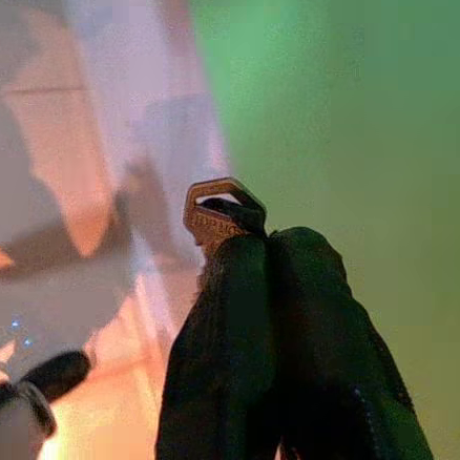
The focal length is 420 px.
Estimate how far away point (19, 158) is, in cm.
66.6
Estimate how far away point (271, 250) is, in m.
0.087
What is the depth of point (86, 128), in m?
0.704
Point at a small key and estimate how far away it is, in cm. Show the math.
Pixel: (214, 218)
Endpoints: (186, 227), (255, 198)
Size in pixels = √((255 − 186)² + (227 − 198)²) = 75 px
Physical size ≈ 1.9 cm
Distance = focal length × physical size ÷ size in pixels = 420 × 1.9 ÷ 75 = 10.6 cm
